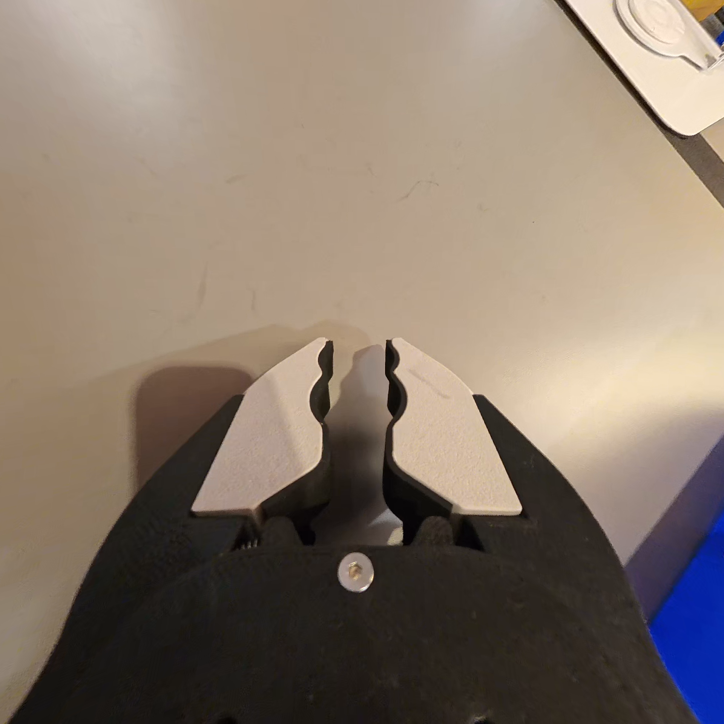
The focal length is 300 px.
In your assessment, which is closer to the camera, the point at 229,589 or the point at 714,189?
the point at 229,589

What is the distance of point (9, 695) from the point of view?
100 mm

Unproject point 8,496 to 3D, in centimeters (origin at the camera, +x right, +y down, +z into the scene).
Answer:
(-12.9, 4.9, 11.1)

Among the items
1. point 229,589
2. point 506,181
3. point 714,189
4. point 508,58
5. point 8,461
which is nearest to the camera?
point 229,589

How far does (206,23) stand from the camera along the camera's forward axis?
0.181 metres

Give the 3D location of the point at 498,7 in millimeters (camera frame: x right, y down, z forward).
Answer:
(113, -293, 251)

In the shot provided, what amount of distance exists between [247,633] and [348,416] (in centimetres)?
10.4

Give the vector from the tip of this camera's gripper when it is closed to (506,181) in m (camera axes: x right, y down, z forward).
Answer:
(0.100, -0.114, 0.063)

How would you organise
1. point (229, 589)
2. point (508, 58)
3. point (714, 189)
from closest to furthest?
point (229, 589) < point (508, 58) < point (714, 189)

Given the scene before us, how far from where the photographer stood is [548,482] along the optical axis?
6.8 cm

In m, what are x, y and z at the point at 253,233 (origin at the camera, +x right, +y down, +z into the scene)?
(-0.056, -0.066, 0.157)

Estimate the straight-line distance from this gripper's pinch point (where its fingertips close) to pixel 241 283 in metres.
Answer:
0.066

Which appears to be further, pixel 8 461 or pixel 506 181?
pixel 506 181

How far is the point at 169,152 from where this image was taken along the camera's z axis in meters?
0.157

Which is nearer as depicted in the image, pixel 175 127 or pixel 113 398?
pixel 113 398

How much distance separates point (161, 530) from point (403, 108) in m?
0.254

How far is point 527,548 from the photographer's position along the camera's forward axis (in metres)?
0.057

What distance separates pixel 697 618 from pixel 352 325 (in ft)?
0.706

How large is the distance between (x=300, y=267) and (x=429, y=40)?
0.698 feet

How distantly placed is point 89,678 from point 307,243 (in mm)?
162

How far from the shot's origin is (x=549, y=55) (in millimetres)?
252

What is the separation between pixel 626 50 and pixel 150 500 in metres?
0.469

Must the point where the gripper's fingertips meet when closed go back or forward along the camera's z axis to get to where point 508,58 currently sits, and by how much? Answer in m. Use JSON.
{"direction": "forward", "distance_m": 0.094}

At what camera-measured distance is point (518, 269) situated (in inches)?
7.55

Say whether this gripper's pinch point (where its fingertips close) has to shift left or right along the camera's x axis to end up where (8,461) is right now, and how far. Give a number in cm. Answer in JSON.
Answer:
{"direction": "left", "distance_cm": 13.1}

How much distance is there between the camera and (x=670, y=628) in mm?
147

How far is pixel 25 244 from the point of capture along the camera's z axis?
13.2 centimetres
